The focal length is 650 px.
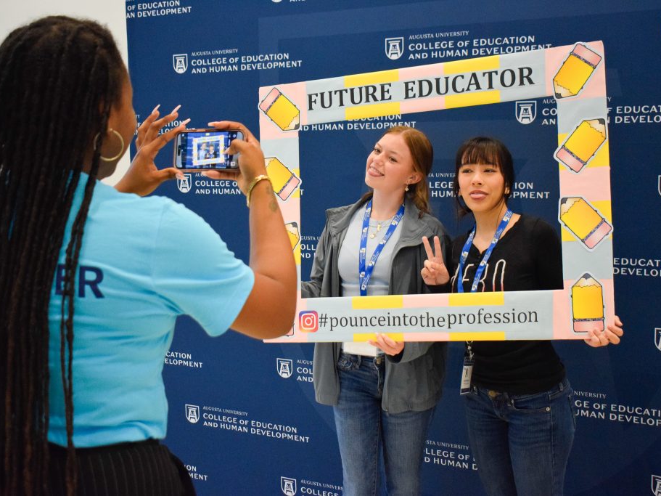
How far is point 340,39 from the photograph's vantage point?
3.38 meters

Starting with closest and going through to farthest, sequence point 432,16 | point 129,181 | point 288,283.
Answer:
point 288,283
point 129,181
point 432,16

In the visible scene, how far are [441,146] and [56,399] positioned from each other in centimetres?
241

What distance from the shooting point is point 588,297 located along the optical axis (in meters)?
2.33

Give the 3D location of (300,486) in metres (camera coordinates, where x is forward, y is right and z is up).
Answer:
(3.68, -0.17, -1.34)

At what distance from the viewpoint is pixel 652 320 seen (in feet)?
9.49

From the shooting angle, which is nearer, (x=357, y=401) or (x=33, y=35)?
(x=33, y=35)

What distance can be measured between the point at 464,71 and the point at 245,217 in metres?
1.68

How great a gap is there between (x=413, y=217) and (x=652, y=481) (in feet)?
5.42

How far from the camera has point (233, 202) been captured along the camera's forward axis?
3.76 meters

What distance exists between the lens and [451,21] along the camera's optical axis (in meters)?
3.14

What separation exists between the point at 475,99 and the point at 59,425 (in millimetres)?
1893

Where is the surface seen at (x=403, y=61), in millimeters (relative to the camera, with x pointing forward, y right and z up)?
(3256, 366, 932)

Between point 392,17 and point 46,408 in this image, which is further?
point 392,17

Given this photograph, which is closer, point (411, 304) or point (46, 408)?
point (46, 408)

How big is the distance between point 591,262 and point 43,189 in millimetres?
1886

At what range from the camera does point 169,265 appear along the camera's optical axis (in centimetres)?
110

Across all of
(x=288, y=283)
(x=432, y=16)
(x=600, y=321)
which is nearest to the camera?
(x=288, y=283)

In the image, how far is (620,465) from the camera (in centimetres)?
299

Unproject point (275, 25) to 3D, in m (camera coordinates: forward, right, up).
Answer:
(3.54, -0.30, 1.21)

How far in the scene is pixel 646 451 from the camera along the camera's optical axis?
116 inches

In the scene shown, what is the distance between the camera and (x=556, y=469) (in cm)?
239

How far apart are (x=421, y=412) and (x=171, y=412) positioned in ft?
6.50
